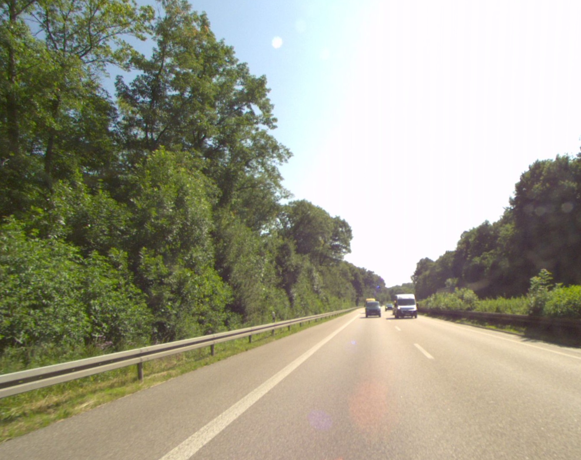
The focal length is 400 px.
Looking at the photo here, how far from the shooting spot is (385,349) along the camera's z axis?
13379mm

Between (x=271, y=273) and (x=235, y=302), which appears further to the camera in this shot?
(x=271, y=273)

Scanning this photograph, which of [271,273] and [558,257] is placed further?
[558,257]

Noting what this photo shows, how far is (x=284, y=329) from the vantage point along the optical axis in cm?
2627

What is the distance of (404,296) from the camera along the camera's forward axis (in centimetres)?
4075

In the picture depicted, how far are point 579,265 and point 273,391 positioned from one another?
154 feet

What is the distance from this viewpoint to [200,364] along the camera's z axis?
12213mm

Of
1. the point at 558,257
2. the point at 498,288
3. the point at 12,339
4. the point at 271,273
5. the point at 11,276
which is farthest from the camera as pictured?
the point at 498,288

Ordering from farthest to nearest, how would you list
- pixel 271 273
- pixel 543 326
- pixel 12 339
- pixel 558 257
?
pixel 558 257, pixel 271 273, pixel 543 326, pixel 12 339

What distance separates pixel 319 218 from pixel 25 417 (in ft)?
246

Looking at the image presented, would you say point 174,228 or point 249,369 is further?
point 174,228

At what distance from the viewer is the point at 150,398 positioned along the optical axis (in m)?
7.85

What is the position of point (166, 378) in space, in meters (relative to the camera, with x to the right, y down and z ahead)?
(-2.95, 3.65, 10.02)

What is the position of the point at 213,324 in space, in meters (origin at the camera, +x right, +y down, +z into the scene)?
(-3.33, 4.29, 18.42)

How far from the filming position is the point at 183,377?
1006 centimetres

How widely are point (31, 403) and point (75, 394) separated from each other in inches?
35.0

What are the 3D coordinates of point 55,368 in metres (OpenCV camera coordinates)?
(-4.29, 2.64, 8.10)

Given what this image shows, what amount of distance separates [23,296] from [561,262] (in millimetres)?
56423

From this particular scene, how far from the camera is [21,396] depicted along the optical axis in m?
6.23

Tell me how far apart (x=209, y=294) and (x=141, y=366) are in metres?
9.72

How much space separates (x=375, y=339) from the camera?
17.4 metres

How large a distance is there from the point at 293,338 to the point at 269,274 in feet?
31.8

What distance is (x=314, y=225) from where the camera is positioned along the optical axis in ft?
266
